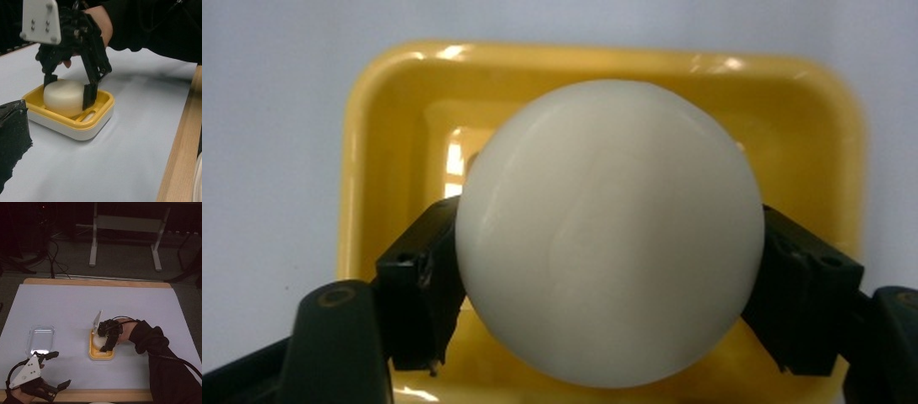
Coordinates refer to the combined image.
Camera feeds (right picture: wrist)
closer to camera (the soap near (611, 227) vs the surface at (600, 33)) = the soap near (611, 227)
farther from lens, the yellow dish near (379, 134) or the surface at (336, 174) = the surface at (336, 174)
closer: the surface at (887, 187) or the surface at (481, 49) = the surface at (481, 49)
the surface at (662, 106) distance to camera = 6.5 cm
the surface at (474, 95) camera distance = 10.5 cm
